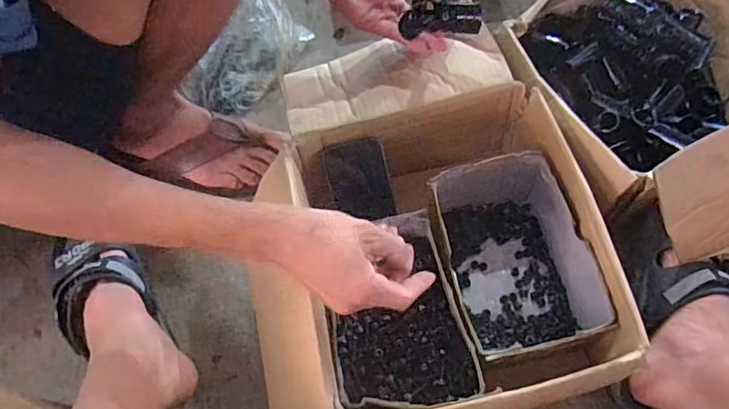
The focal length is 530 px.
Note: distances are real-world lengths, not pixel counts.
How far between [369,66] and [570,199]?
0.283 meters

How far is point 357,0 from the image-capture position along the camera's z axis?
59.5 cm

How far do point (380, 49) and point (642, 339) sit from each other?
1.450 feet

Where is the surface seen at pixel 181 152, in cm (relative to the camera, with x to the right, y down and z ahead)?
(-23.7, -6.7, 70.8)

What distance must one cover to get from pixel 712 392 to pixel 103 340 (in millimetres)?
586

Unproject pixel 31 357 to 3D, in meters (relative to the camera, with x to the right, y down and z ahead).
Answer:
(-0.393, 0.182, 0.643)

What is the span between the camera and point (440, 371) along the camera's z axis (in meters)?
0.529

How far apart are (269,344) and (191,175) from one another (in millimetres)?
259

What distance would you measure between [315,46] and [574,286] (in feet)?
1.718

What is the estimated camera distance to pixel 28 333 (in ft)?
2.164

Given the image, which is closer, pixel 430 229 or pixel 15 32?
pixel 15 32

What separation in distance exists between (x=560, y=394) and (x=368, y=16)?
438mm

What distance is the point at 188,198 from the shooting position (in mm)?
423

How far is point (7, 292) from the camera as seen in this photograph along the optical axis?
26.49 inches

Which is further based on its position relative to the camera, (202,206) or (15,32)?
(202,206)

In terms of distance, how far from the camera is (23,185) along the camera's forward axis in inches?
15.59

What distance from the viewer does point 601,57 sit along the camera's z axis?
2.263ft

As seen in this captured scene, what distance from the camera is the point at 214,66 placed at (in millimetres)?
781

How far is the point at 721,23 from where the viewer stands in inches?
27.74

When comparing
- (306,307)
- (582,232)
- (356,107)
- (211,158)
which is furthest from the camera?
(211,158)

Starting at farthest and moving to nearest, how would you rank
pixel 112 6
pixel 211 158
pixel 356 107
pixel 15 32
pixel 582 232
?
pixel 211 158
pixel 356 107
pixel 582 232
pixel 112 6
pixel 15 32

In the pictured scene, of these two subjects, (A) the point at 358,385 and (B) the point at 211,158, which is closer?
(A) the point at 358,385

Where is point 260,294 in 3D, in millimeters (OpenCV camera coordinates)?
(-116, 102, 605)
